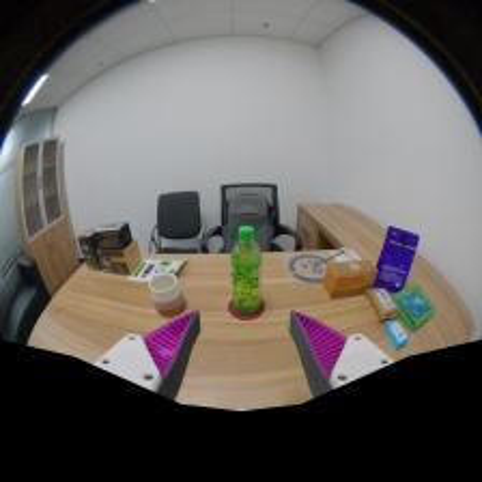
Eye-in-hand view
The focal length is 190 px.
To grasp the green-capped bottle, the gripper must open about 5.2 cm.
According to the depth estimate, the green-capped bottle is 36.9 cm from the camera.
